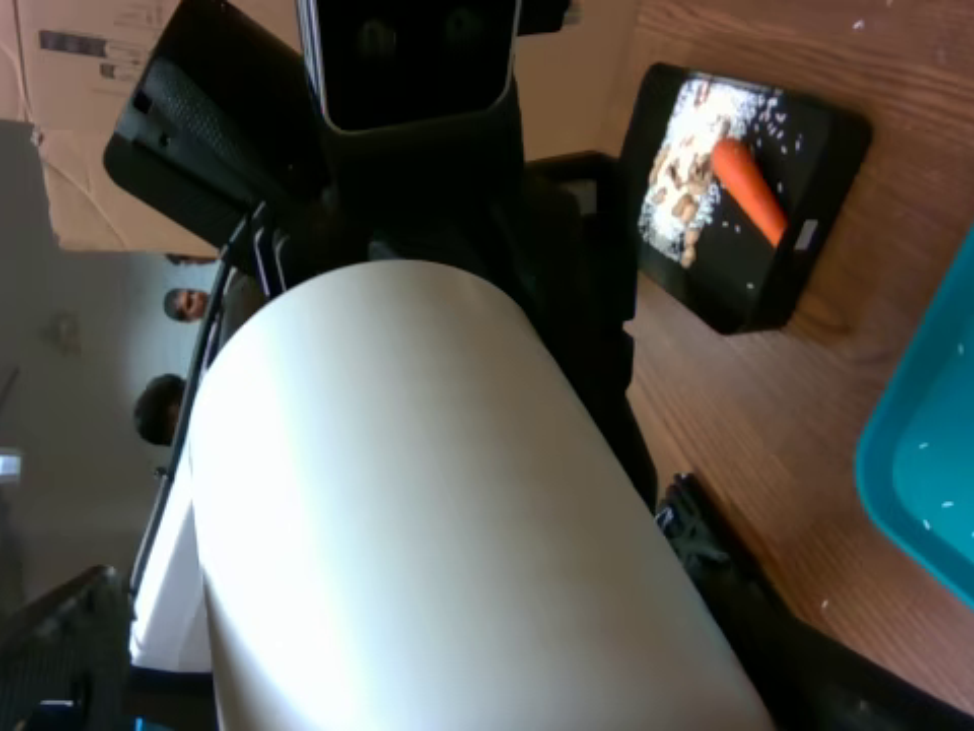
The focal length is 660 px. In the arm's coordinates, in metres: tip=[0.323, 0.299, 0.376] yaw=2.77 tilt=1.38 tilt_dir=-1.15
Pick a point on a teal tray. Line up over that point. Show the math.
Teal tray: at (958, 439)
Spot straight below the gripper: (399, 604)
Error right in the image ≈ -0.180 m (as if seen from straight overhead; perspective puts the point's pixel right of the landing spot)
Error up in the image ≈ 0.085 m
Image right, in the arm's axes = (cos(yaw), sin(yaw)) = (cos(2.77), sin(2.77)) = (-0.932, 0.363)
Image up, in the arm's axes = (-sin(yaw), cos(yaw)) = (-0.363, -0.932)
Move = error right × image right + error up × image up = -0.180 × (-0.932, 0.363) + 0.085 × (-0.363, -0.932) = (0.137, -0.145) m
New position = tip + move = (0.323, 0.299) + (0.137, -0.145) = (0.460, 0.154) m
Distance to move = √(0.137² + (-0.145)²) = 0.199 m
Lined up already (within 0.02 m)? 0.199 ≥ 0.02, so no
